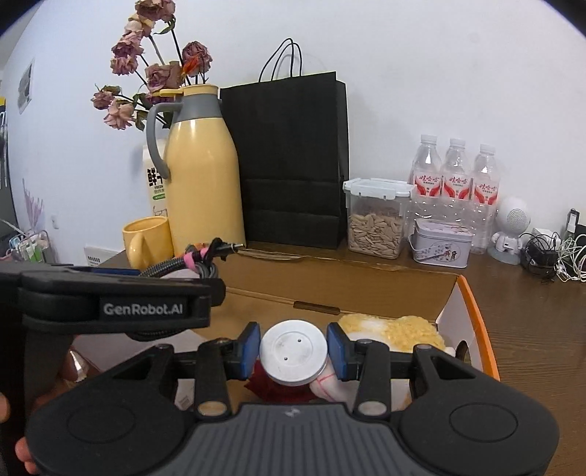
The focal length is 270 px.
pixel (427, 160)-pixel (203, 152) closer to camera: Pixel (203, 152).
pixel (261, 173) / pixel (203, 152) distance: 6 inches.
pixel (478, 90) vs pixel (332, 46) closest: Pixel (478, 90).
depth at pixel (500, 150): 16 inches.
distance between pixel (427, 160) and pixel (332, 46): 13 inches.
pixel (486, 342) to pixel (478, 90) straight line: 21 inches.
